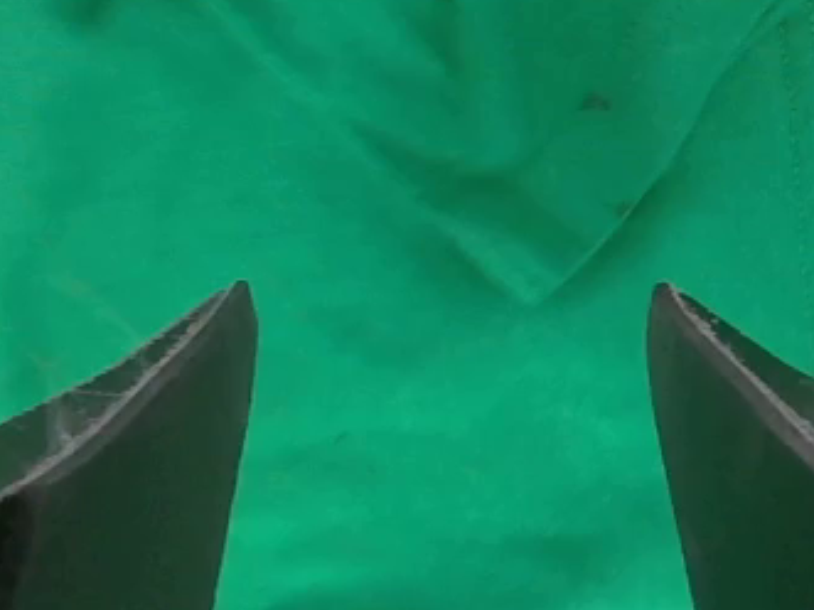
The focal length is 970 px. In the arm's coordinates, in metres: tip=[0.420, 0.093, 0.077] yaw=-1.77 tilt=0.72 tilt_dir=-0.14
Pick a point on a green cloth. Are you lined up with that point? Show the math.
Green cloth: at (62, 43)
Going straight down, the gripper lands at: (466, 234)
Offset right in the picture ≈ -0.087 m
Offset up in the picture ≈ 0.042 m
Picture right, in the arm's axes = (cos(yaw), sin(yaw)) = (cos(-1.77), sin(-1.77)) = (-0.198, -0.980)
Picture up, in the arm's axes = (-sin(yaw), cos(yaw)) = (0.980, -0.198)
Move = offset right × picture right + offset up × picture up = -0.087 × (-0.198, -0.980) + 0.042 × (0.980, -0.198) = (0.058, 0.077) m
Goal = tip + move = (0.420, 0.093) + (0.058, 0.077) = (0.478, 0.170) m
Distance to move = √(0.058² + 0.077²) = 0.096 m
Lined up (within 0.02 m)? 0.096 ≥ 0.02, so no
